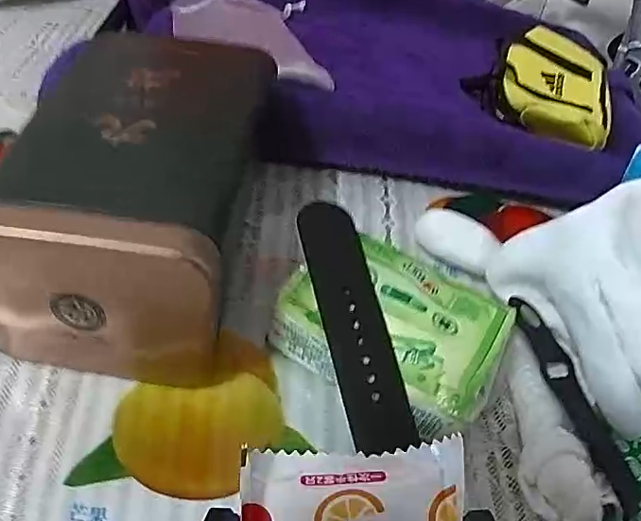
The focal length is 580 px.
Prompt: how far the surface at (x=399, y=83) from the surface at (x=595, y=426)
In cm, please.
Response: Around 23.7 cm, point to point.

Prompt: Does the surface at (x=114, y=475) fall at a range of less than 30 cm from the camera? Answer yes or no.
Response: yes

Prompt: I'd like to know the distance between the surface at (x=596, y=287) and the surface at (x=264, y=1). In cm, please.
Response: Around 31.3 cm, point to point.

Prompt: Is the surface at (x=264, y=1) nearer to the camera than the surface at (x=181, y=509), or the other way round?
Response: Should be the surface at (x=181, y=509).

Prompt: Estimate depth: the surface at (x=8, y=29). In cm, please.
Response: 33.6 cm, roughly.

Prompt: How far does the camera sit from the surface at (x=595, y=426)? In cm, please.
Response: It's about 18.6 cm away.

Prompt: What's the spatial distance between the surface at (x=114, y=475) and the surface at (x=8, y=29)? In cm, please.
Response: approx 32.6 cm

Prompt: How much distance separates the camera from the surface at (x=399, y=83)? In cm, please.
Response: Somewhere near 34.6 cm.

